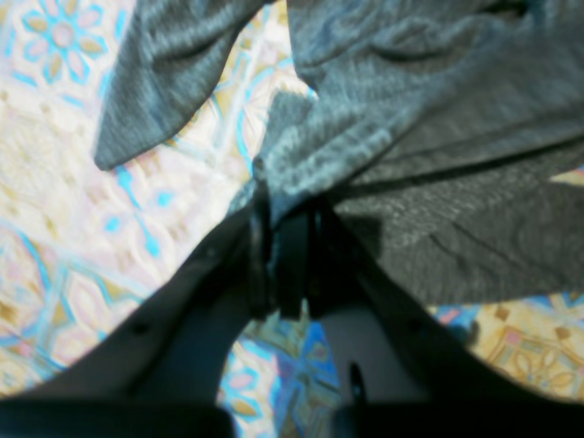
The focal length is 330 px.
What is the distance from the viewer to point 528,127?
16.2cm

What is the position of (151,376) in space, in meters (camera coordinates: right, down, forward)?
(-0.023, 0.026, 0.053)

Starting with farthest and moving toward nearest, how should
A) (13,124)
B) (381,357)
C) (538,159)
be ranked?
(13,124) > (538,159) > (381,357)

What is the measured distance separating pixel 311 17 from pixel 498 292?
0.628ft

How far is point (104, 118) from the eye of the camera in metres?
0.220

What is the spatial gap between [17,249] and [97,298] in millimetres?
71

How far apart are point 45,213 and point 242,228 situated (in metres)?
0.215

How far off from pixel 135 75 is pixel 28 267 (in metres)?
0.159

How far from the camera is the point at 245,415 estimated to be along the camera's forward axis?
225 mm

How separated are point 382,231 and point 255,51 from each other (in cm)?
13.7

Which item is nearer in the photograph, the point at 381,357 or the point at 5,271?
the point at 381,357

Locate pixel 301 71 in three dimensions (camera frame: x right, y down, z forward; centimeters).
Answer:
(0.6, -8.9, 20.0)

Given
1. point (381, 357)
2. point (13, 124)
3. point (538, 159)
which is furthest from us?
point (13, 124)

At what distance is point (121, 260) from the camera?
9.00 inches

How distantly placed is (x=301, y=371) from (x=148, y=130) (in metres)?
0.188

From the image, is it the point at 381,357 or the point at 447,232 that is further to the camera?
the point at 447,232

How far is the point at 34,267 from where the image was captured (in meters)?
0.236

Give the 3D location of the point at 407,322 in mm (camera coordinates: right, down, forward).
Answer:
(23, 21, 65)

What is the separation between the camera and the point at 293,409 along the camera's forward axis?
220 millimetres

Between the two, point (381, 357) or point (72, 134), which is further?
point (72, 134)

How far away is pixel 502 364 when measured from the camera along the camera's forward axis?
20.5 cm

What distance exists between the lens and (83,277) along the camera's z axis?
9.13 inches

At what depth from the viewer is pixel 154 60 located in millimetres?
211
